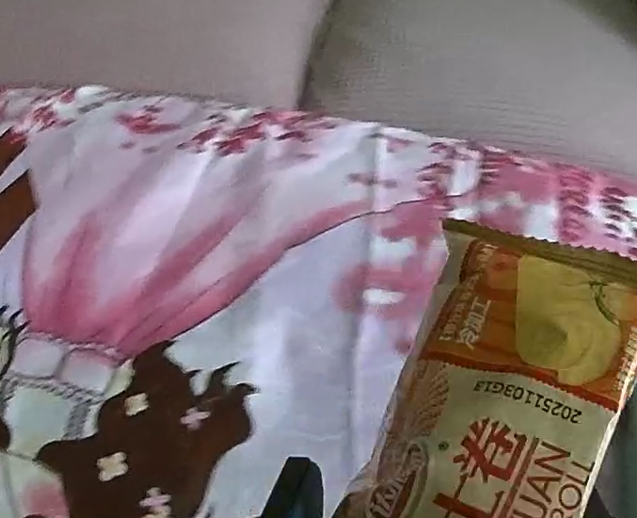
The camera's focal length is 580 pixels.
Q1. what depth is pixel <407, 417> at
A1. 10.2 centimetres

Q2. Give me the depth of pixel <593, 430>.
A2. 8.7 centimetres

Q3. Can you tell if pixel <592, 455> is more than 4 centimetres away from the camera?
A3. Yes

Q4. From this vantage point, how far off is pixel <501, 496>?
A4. 8.4 centimetres

